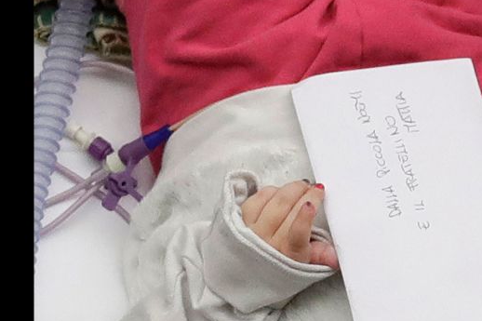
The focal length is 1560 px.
Operator: What distance separates the clear medical tubing at (62, 67) from the camera in cm? Reply in plain English.
Robot: 114.9 cm.
Operator: is pixel (266, 50) nearer to camera compared to the white sleeve cuff of plush suit at (251, 255)
(yes/no)
Robot: no
Operator: Give the depth of the white envelope at (421, 221) relative to the camera. [cm] Reply in plain English.
Robot: It's roughly 94.6 cm from the lens.
Operator: Please report the distance between the lens and pixel (403, 171). [cm] Reply in plain English.
Robot: Approximately 96.2 cm.
